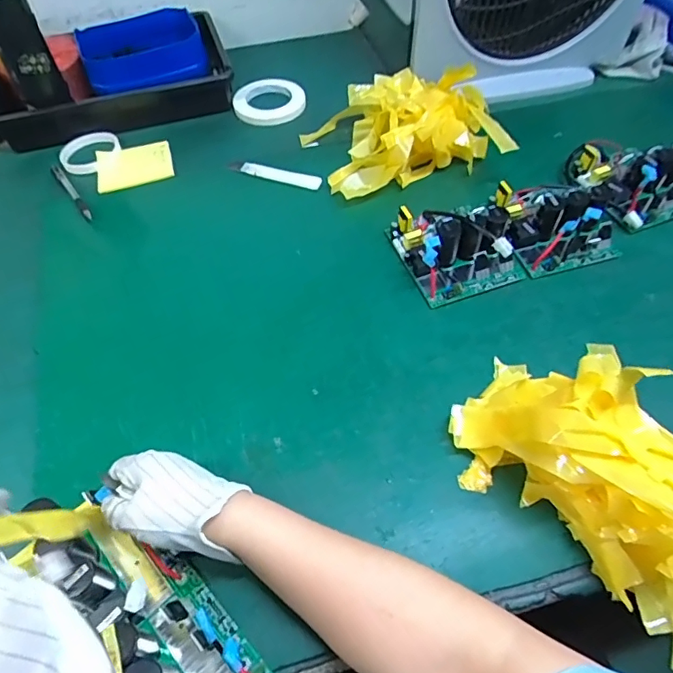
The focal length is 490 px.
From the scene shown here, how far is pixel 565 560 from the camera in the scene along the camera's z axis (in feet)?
1.334

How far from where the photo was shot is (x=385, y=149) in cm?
64.5

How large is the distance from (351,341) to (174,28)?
692 mm

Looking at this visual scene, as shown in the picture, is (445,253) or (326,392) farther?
(445,253)

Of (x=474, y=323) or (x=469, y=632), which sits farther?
(x=474, y=323)

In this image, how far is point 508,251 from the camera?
1.776ft

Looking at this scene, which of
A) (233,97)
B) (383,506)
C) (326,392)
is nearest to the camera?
(383,506)

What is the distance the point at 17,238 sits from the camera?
2.141ft

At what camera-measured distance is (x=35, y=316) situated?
575 millimetres

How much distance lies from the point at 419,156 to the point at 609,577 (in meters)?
0.561

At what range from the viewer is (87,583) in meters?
0.364

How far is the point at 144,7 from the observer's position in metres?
0.882

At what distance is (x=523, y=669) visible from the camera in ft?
0.974

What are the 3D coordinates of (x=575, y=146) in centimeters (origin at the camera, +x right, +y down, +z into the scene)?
(32.7, -26.0, 67.8)

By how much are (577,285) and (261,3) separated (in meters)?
0.778

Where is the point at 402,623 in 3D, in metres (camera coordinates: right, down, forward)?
(0.042, 0.183, 0.315)

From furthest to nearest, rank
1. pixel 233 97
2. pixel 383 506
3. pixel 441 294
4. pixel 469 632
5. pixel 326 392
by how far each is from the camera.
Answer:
pixel 233 97
pixel 441 294
pixel 326 392
pixel 383 506
pixel 469 632

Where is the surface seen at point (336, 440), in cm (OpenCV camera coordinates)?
(0.0, 10.0, 47.6)

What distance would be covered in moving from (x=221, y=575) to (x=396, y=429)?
201 mm

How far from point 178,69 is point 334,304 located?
556 mm

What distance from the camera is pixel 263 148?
2.464 feet

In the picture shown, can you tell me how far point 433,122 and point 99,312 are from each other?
48.3cm

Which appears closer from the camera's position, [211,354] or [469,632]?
[469,632]
